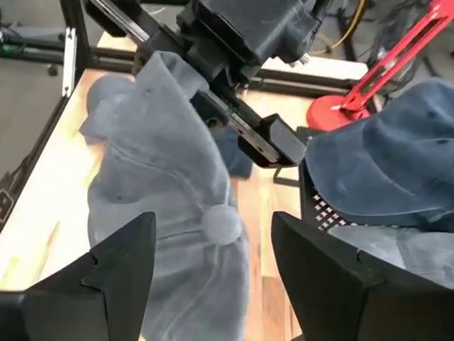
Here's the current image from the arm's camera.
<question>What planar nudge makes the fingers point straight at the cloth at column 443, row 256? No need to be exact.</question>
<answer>259 mm to the right; 143 mm down.</answer>
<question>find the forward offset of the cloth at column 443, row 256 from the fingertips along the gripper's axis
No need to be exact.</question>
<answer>176 mm.</answer>
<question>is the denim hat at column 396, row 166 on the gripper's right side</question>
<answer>Yep.</answer>
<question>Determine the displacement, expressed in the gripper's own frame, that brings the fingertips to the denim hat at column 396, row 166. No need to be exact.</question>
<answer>241 mm to the right; 69 mm down; 253 mm forward.</answer>
